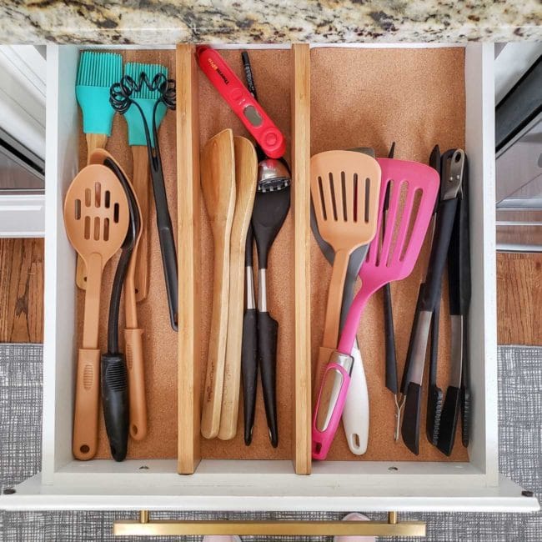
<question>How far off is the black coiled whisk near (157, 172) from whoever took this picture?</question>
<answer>80.6 centimeters.</answer>
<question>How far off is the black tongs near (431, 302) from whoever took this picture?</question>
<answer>79.2 centimeters.</answer>
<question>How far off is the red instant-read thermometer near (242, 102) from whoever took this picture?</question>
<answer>79.5 centimeters.</answer>
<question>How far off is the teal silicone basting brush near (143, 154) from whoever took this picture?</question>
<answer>81.7 centimeters.</answer>
